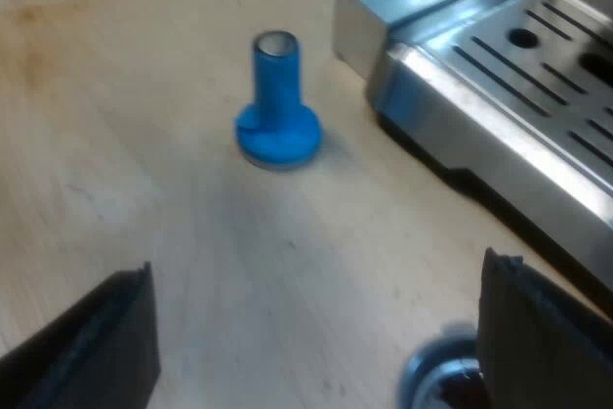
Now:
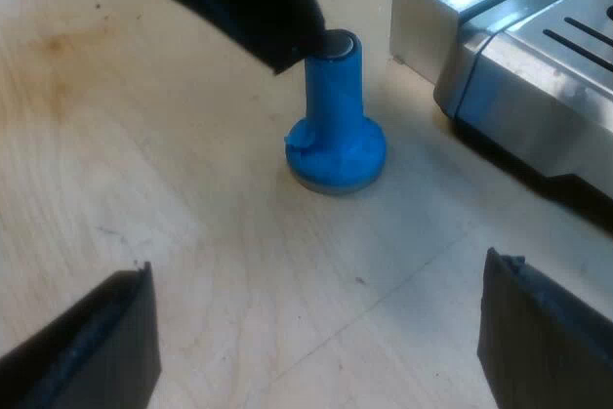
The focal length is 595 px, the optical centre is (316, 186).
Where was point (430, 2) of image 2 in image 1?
[365, 11]
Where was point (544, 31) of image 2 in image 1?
[452, 47]
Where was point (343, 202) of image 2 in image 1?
[281, 177]
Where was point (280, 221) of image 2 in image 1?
[227, 190]
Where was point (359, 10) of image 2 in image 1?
[309, 7]
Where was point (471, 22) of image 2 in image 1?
[396, 33]
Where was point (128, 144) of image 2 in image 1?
[95, 114]
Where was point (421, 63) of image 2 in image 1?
[357, 62]
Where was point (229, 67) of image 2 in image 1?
[189, 50]
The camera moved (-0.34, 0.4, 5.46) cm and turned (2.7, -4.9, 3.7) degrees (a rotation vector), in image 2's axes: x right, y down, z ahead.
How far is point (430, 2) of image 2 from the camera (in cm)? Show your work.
Same point in image 1: (365, 11)
Lens distortion: small
With the camera's turn undone = (365, 11) rotated by (-2.7, 4.9, -3.7) degrees = (405, 35)
Shift in y = 35 - 2 = 33 px
Pixels from centre = 35 - 186 = -151 px
Depth = (focal length × move down - pixels from centre × move ahead) / shift = (595 × 0.4 - (-151) × 5.46) / 33 = (238 - (-824.46)) / 33 = 1062.46 / 33 = 32.2 cm
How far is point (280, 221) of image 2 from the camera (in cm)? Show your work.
Same point in image 1: (227, 190)
Lens distortion: small
With the camera's turn undone = (227, 190) rotated by (-2.7, 4.9, -3.7) degrees = (280, 222)
Shift in y = 222 - 221 = 1 px, too small to triangulate
Estimated depth ≈ 27.9 cm
